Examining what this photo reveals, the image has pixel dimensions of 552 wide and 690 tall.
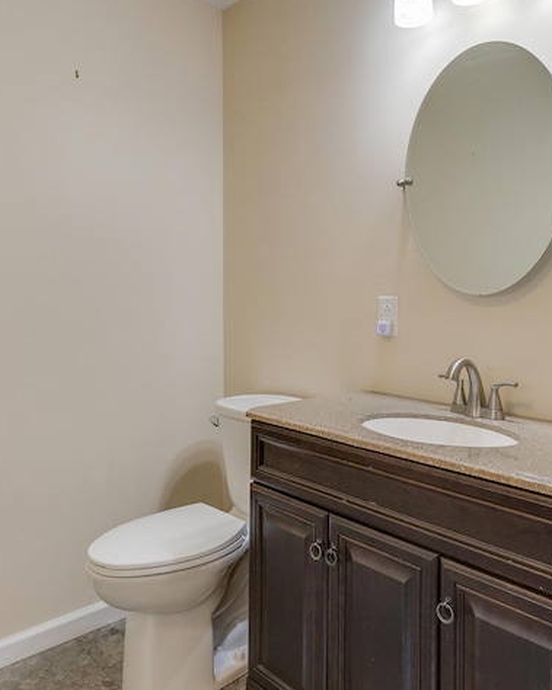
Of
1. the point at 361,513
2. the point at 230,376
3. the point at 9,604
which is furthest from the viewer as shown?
the point at 230,376

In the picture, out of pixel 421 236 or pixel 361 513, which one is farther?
pixel 421 236

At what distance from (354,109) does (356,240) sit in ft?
1.43

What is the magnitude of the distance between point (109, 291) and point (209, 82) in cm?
99

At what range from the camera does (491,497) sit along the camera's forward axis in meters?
1.07

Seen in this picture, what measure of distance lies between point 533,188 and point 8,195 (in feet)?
5.32

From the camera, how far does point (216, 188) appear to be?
2444 mm

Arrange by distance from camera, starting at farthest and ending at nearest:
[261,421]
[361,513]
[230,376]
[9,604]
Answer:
[230,376] > [9,604] > [261,421] > [361,513]

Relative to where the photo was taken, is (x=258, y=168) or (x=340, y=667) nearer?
(x=340, y=667)

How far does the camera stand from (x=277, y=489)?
1.52 meters

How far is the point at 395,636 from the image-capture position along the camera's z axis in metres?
1.25

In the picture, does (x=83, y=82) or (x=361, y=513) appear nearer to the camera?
(x=361, y=513)

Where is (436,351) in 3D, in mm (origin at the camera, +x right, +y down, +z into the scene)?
(476, 15, 1690)

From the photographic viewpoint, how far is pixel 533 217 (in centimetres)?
143

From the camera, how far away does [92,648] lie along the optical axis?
210 cm

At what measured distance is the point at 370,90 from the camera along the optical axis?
181cm

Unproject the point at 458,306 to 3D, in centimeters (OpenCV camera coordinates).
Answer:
(53, -11, 163)

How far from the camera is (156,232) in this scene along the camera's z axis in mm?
2279

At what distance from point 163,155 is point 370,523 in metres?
1.65

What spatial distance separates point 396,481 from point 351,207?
1.01 metres

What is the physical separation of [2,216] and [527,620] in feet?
6.04

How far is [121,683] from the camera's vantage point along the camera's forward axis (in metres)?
1.90

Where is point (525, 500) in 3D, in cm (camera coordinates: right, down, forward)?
(44, 27, 102)
